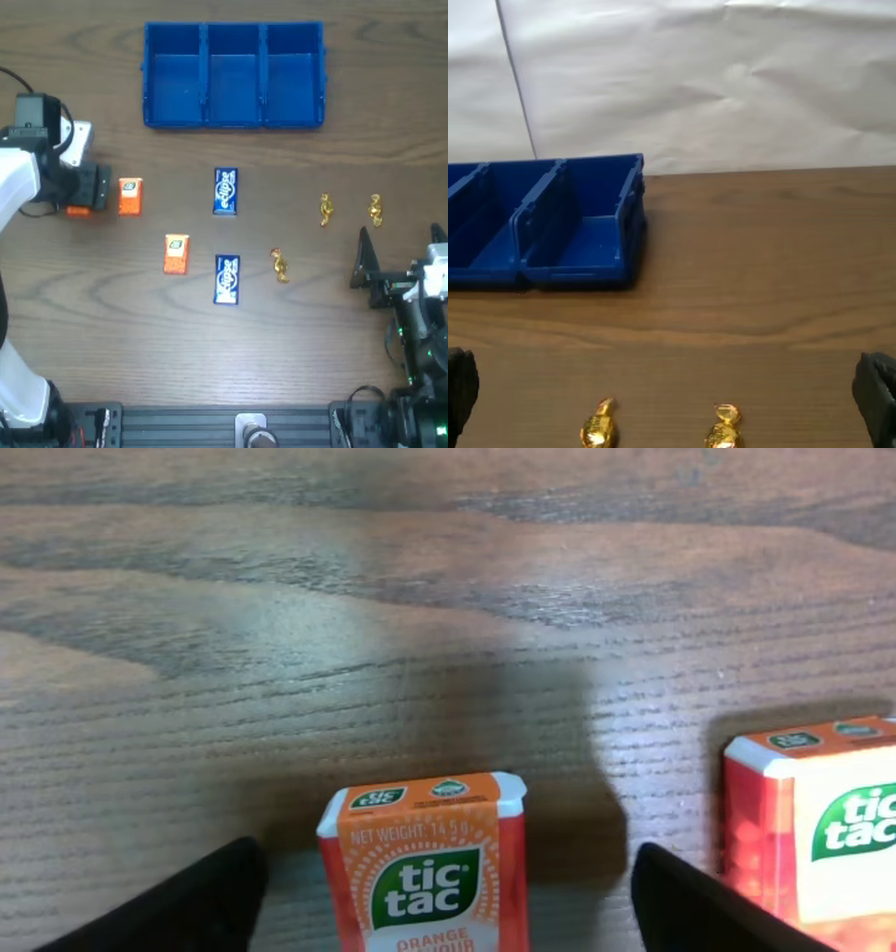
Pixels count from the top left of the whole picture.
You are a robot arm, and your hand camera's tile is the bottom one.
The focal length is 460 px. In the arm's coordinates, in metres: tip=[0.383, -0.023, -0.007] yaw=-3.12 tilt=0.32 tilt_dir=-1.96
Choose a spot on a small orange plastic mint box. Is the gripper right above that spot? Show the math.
Small orange plastic mint box: pixel (424, 860)
Where the gripper would land: (439, 869)
Gap right in the image ≈ -0.004 m
Gap up in the image ≈ 0.009 m
Image right, in the arm's axes = (cos(yaw), sin(yaw)) = (cos(-3.12), sin(-3.12)) = (-1.000, -0.022)
Image up, in the arm's axes = (-sin(yaw), cos(yaw)) = (0.022, -1.000)
Move = gap right · image right + gap up · image up = -0.004 · (-1.000, -0.022) + 0.009 · (0.022, -1.000) = (0.004, -0.009) m
New position = tip + move = (0.383, -0.023) + (0.004, -0.009) = (0.387, -0.032) m
Length of the move = √(0.004² + (-0.009)²) = 0.010 m
Lined up (within 0.02 m)? 0.010 < 0.02, so yes
